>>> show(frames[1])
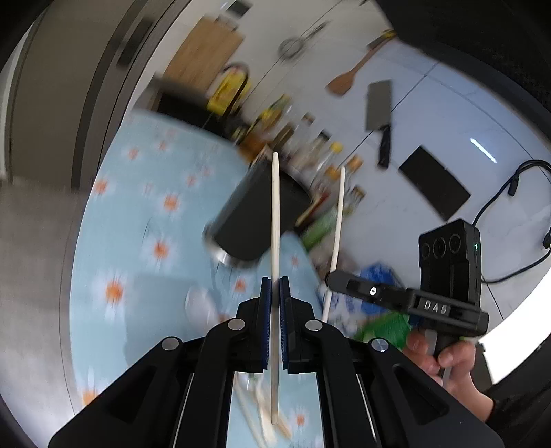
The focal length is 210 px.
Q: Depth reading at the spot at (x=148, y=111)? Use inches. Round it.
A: 20
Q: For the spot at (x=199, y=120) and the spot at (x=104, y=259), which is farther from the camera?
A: spot at (x=199, y=120)
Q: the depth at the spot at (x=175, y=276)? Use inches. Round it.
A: 10
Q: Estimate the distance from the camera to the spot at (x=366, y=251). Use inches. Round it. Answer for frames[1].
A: 19
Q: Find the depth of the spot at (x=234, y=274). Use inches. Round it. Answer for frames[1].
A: 13
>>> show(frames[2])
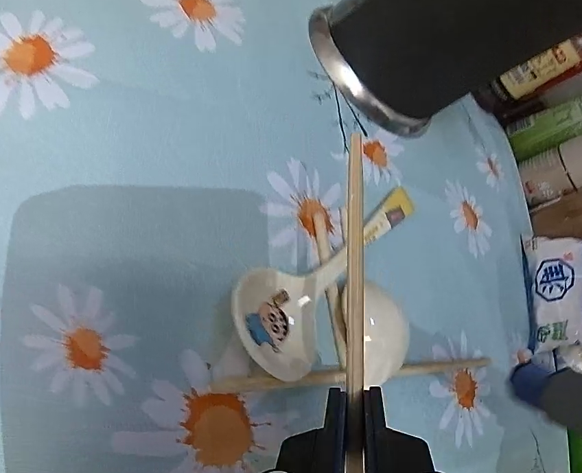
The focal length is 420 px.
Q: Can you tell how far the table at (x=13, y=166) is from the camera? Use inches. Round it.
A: 5
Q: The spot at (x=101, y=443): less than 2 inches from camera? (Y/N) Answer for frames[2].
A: N
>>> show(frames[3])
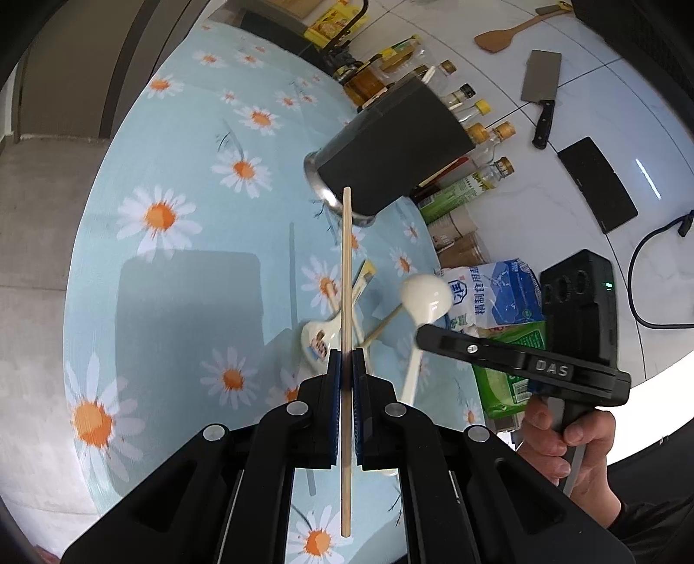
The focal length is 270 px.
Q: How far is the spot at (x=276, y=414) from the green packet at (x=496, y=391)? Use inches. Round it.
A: 16
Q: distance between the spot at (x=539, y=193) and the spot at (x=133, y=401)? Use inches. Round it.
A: 23
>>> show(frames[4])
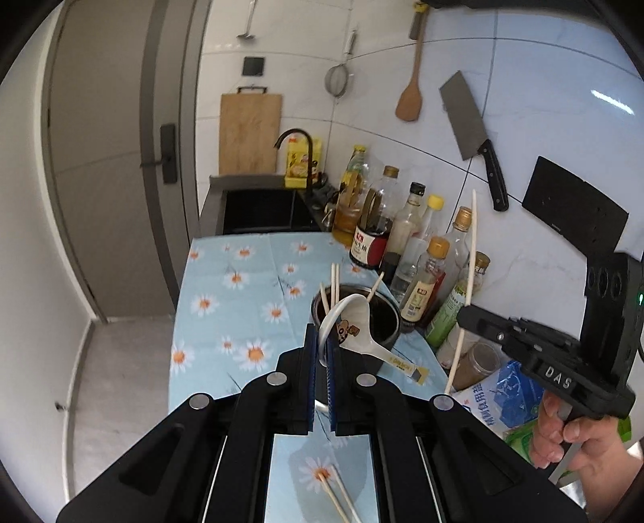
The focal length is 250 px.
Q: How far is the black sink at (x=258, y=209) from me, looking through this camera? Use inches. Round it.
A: 42
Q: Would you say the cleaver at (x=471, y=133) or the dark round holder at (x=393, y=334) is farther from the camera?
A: cleaver
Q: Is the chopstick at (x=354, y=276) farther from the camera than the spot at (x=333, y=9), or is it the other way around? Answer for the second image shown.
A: spot at (x=333, y=9)
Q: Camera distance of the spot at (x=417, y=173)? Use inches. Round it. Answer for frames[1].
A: 16
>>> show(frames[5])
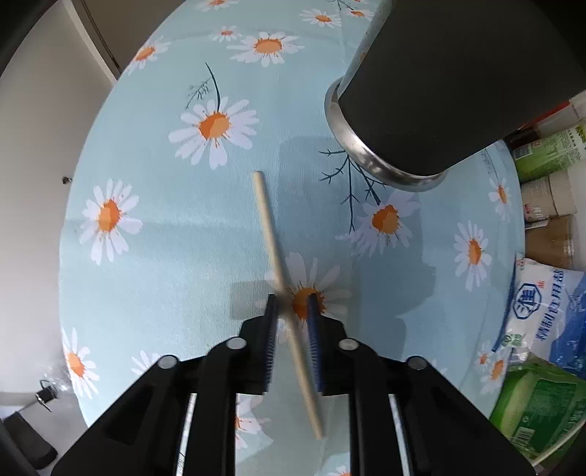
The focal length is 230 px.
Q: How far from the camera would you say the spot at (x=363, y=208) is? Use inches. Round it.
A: 6
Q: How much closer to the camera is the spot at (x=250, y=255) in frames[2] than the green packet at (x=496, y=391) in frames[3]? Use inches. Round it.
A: 8
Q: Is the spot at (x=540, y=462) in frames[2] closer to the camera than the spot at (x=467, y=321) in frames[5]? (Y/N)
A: N
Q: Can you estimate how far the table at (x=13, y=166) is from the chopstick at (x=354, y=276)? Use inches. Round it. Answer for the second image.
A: 5
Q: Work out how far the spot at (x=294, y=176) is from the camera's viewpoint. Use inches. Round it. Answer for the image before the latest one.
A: 41
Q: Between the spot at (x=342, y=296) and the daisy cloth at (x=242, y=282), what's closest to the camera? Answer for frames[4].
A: spot at (x=342, y=296)
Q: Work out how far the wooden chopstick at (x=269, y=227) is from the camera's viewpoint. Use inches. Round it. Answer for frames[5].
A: 5
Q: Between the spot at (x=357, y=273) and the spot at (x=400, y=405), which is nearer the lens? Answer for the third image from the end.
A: spot at (x=400, y=405)
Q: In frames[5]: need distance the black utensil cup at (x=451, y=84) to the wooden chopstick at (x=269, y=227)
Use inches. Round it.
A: 5
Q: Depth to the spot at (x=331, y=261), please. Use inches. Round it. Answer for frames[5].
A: 5
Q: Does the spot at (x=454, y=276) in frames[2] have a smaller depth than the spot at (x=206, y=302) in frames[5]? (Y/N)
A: N
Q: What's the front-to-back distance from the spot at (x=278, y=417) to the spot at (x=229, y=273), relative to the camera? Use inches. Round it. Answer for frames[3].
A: 4
